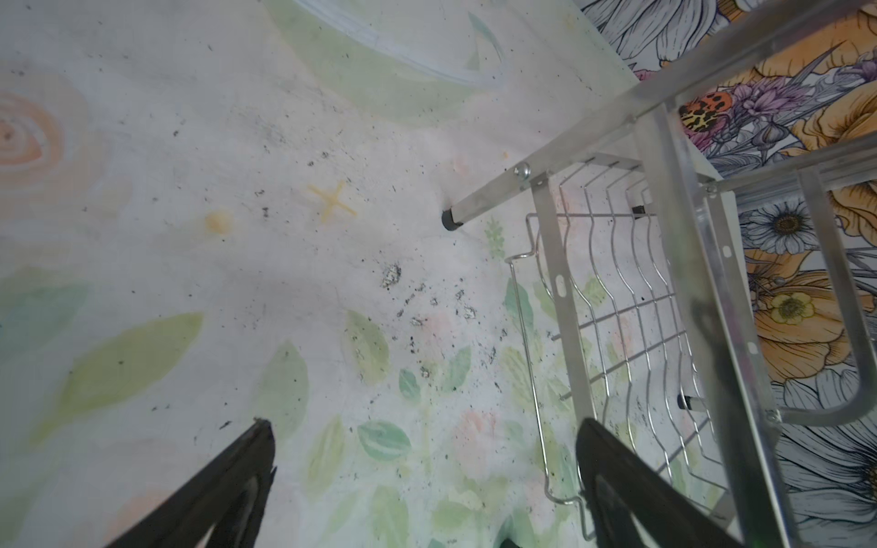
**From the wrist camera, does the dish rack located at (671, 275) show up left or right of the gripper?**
That's right.

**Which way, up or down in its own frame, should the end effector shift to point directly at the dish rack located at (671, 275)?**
It's up.

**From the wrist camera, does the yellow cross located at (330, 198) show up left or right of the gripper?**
That's left.

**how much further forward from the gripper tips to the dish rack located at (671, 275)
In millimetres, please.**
40 mm in the pointing direction.

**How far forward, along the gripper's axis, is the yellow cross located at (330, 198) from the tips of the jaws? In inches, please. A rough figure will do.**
Still 5 in.

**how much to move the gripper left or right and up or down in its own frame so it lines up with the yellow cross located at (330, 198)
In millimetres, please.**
Go 60 mm left and 34 mm up.

